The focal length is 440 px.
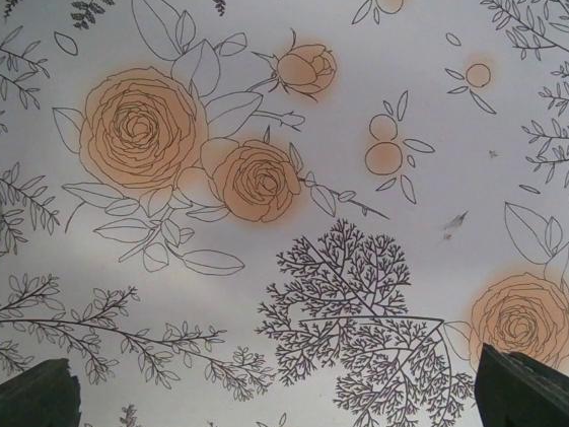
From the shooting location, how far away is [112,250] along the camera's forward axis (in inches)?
5.57

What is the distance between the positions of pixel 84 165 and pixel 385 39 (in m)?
0.107

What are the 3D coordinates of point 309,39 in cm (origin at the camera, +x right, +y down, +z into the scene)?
(0.8, -5.7, 14.4)

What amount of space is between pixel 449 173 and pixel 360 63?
4.8cm

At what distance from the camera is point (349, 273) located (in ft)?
0.483

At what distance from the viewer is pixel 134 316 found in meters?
0.143

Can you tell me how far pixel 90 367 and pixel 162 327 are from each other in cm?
2.8

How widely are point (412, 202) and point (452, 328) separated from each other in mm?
46

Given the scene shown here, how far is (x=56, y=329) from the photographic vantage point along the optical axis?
141 millimetres

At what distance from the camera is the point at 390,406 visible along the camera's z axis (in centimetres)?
15.0

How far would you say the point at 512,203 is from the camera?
5.91 inches

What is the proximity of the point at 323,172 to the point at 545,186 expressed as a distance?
77 mm

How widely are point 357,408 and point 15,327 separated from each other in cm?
11.8

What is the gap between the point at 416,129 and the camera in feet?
0.483

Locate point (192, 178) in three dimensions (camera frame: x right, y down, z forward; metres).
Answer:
(-0.030, -0.012, 0.143)

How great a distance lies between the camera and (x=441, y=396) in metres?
0.151

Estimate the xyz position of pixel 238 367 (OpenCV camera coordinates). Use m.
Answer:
(-0.016, 0.052, 0.146)

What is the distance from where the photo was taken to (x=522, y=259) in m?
0.151
